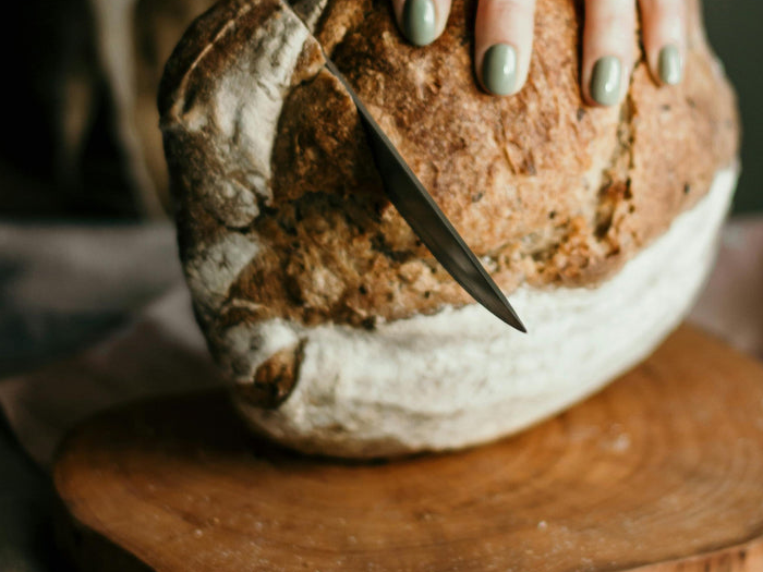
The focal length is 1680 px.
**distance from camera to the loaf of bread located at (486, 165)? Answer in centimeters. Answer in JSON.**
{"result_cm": 58.5}

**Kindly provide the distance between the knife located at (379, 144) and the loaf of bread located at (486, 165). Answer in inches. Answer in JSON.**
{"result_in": 1.6}

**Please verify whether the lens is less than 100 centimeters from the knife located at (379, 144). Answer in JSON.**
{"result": true}

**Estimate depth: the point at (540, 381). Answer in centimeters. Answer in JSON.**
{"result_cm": 62.1}

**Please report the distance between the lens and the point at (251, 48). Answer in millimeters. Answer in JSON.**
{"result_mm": 598}

